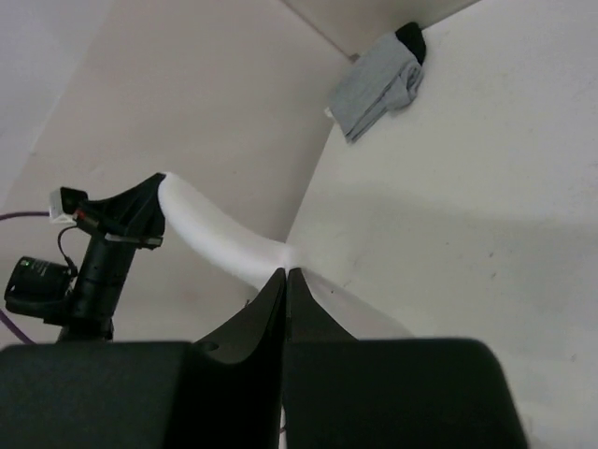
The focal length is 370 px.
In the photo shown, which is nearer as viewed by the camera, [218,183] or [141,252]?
[141,252]

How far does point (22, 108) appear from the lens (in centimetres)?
66.7

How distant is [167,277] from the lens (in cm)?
82.8

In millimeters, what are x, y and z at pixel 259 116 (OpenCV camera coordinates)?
(-104, -280, 924)

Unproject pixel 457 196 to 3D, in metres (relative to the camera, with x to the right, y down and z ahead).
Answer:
(0.229, -0.045, 0.536)

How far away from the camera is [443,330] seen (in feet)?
1.53

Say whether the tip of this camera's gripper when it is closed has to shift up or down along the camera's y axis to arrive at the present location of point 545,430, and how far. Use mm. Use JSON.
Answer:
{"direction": "down", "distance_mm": 172}

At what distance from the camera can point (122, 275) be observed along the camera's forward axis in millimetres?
479

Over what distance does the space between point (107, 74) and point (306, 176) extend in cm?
51.4

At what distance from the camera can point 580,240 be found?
381 millimetres

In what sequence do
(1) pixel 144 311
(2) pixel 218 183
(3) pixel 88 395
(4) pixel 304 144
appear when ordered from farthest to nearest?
(4) pixel 304 144, (2) pixel 218 183, (1) pixel 144 311, (3) pixel 88 395

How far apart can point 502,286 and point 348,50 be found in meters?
0.84

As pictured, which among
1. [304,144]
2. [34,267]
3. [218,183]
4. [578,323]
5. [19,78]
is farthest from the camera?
[304,144]

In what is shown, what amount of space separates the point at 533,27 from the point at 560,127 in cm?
20.3

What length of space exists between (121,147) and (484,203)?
2.272ft

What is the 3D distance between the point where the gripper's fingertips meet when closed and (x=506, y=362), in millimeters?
356

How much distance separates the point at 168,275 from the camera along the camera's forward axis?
2.721 feet

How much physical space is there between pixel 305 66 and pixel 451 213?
65.2 centimetres

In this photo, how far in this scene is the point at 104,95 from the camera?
74.3 centimetres

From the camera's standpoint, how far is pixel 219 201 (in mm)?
881

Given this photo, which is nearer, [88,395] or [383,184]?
[88,395]

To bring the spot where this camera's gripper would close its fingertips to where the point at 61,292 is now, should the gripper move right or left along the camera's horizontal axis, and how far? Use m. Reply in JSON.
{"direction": "left", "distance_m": 0.287}

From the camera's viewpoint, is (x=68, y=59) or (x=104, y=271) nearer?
(x=104, y=271)

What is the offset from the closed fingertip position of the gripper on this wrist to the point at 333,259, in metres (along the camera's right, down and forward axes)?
(0.068, 0.043, 0.571)

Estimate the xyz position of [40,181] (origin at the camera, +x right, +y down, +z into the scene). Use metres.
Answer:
(-0.495, -0.089, 0.692)

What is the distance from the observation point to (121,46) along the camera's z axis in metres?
0.76
